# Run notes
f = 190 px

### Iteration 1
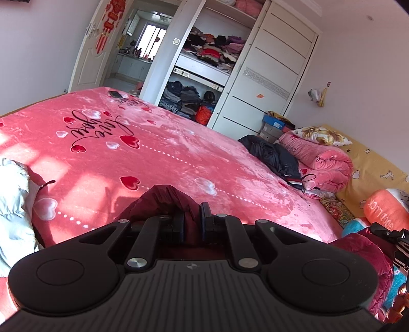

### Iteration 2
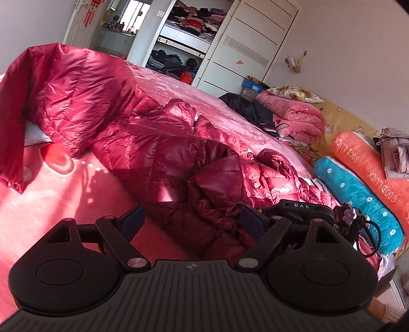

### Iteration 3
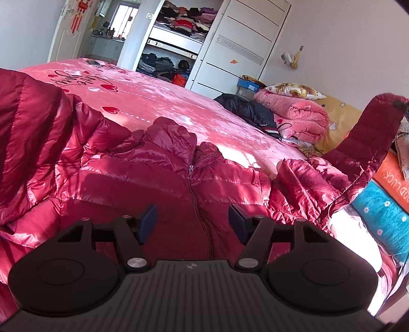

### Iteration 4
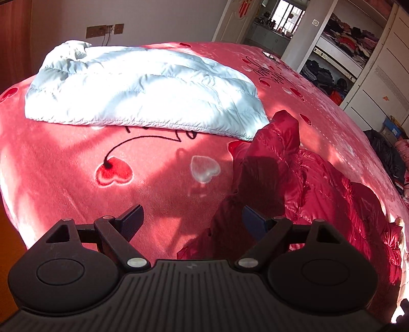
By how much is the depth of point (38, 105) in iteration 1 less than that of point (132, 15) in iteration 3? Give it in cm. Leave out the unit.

360.4

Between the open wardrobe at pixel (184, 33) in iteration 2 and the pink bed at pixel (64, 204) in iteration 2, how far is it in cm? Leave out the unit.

245.2

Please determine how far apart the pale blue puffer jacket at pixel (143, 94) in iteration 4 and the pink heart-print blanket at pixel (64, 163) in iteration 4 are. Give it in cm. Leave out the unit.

13.5

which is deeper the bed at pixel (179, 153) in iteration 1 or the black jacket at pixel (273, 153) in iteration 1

black jacket

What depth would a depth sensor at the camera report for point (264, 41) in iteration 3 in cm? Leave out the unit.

199.0

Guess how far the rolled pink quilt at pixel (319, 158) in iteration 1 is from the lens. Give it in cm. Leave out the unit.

98.8

